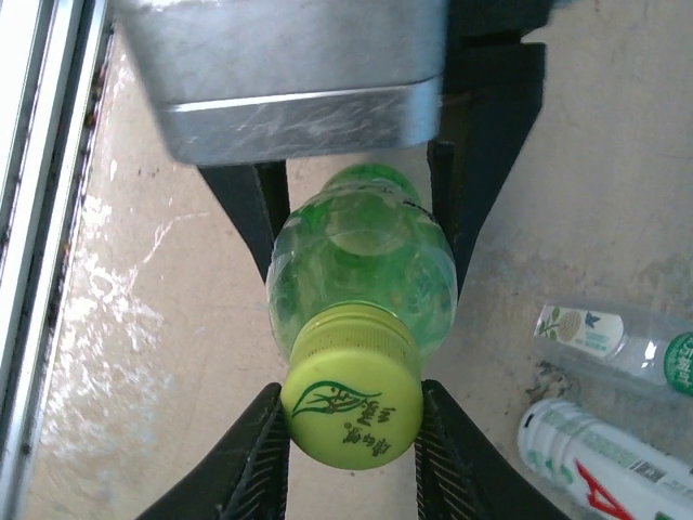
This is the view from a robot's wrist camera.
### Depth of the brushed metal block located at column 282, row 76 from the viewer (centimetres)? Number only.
5.3

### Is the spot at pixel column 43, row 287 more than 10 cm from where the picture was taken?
yes

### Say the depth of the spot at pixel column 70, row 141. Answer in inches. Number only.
11.0

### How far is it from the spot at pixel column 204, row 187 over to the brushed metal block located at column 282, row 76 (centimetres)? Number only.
26.4

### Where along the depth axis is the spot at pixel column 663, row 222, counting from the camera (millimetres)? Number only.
402

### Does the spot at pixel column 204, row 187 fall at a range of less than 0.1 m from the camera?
no

